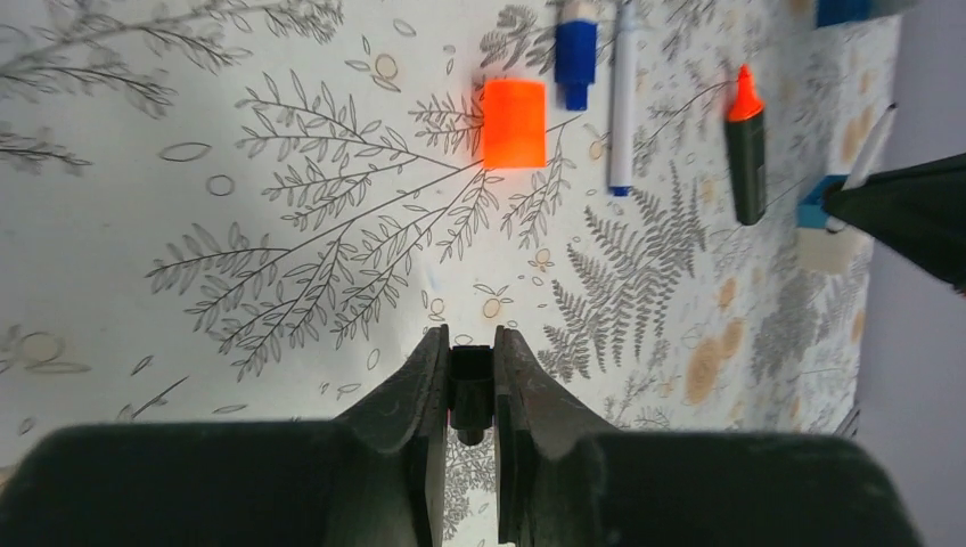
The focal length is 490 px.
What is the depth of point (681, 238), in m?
0.284
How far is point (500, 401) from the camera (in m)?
0.090
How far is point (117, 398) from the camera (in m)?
0.124
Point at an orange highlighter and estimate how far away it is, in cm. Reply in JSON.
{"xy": [746, 116], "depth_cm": 28.0}
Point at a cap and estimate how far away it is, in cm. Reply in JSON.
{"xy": [514, 97], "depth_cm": 17.3}
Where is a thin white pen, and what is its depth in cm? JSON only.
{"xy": [864, 171], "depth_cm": 29.8}
